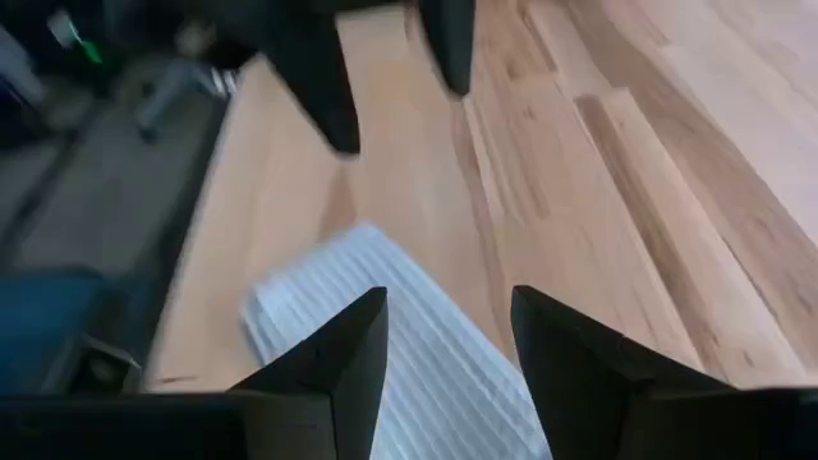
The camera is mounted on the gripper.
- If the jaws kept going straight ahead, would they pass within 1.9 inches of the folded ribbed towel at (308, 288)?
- no
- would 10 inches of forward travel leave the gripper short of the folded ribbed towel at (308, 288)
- no
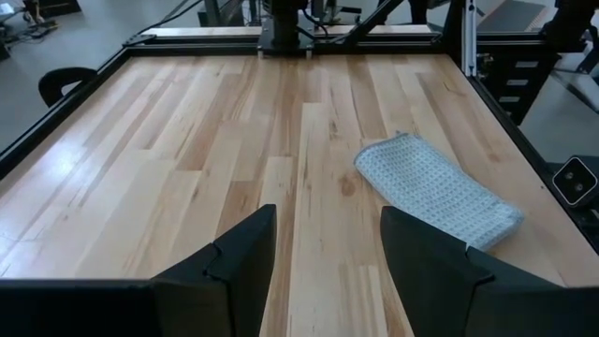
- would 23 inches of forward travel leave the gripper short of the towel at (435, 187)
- no
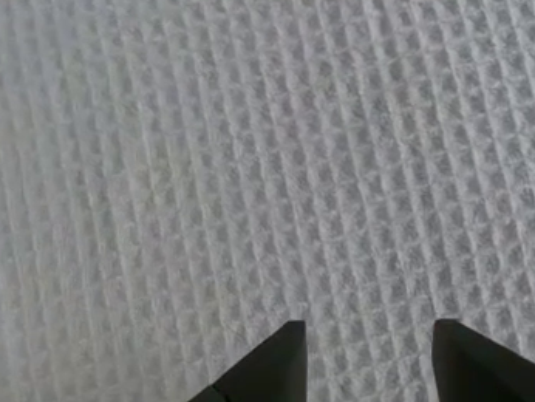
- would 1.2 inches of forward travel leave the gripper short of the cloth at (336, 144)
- yes
